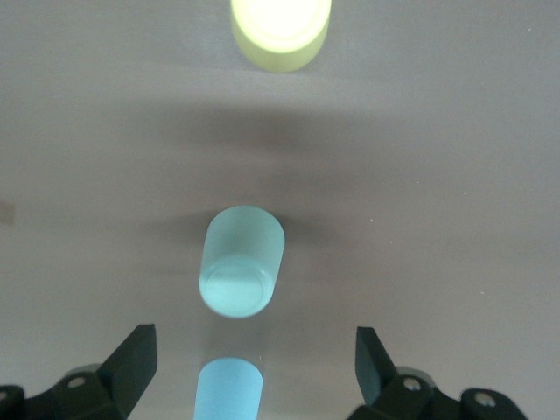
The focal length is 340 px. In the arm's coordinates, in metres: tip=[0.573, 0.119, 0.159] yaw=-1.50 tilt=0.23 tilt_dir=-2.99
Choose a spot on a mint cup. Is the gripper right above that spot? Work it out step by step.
Mint cup: at (243, 242)
Spot straight below the gripper: (264, 231)
Gap right in the image ≈ -0.016 m
Gap up in the image ≈ -0.001 m
Image right, in the arm's axes = (cos(yaw), sin(yaw)) = (cos(-1.50), sin(-1.50)) = (0.071, -0.997)
Image up, in the arm's axes = (-sin(yaw), cos(yaw)) = (0.997, 0.071)
Move = gap right · image right + gap up · image up = -0.016 · (0.071, -0.997) + (-0.001) · (0.997, 0.071) = (-0.002, 0.016) m
Target = tip + move = (0.573, 0.119) + (-0.002, 0.016) = (0.571, 0.135) m
Distance to move = √((-0.002)² + 0.016²) = 0.016 m
Lined up (within 0.02 m)? 0.016 < 0.02, so yes
